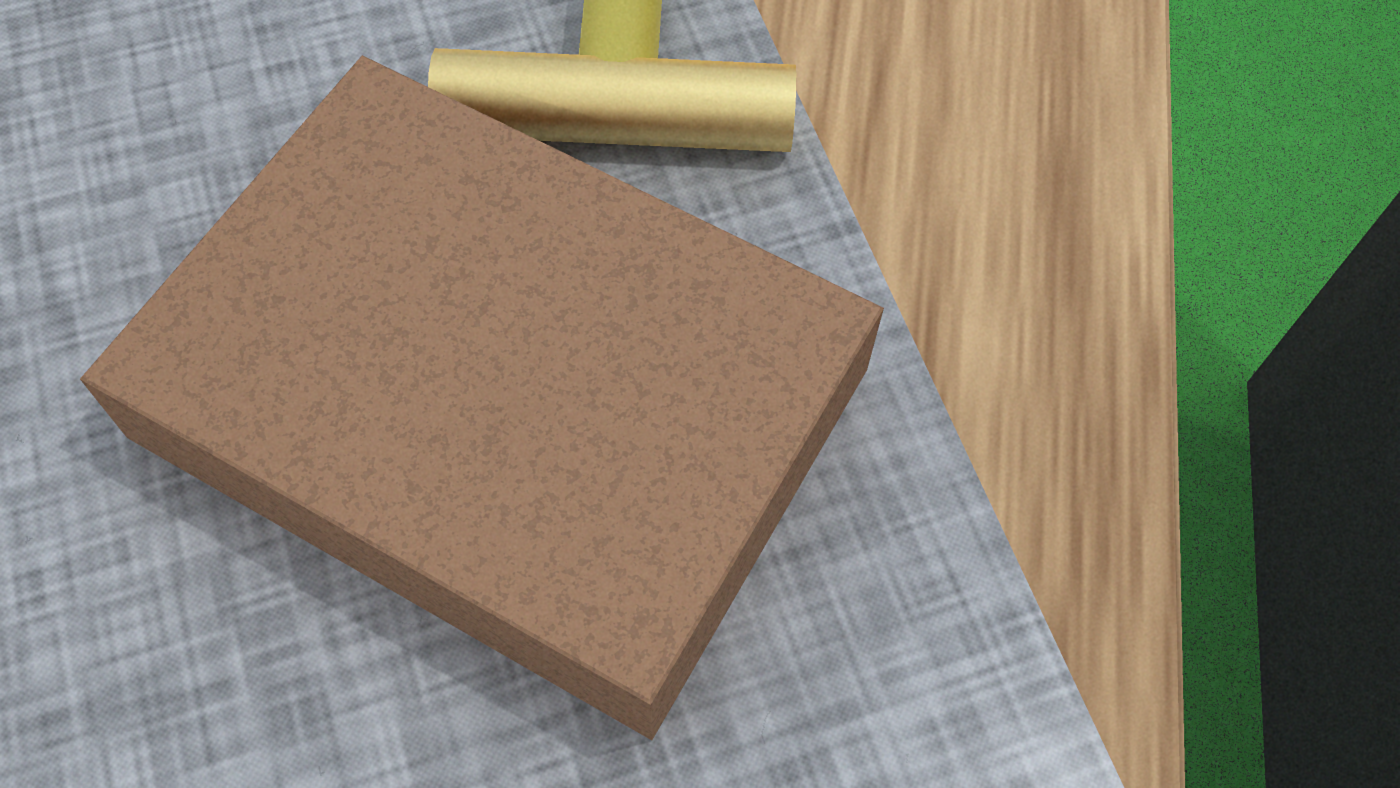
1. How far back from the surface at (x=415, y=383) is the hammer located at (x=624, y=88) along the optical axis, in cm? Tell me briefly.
by 5.9 cm
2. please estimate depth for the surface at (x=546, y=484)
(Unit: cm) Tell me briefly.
It's 35.0 cm away.
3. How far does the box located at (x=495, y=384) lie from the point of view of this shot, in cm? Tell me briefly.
Looks like 36.3 cm.
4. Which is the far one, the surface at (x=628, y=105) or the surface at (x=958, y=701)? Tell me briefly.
The surface at (x=628, y=105) is the more distant one.
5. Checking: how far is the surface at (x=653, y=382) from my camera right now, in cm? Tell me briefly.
It's 36.4 cm away.
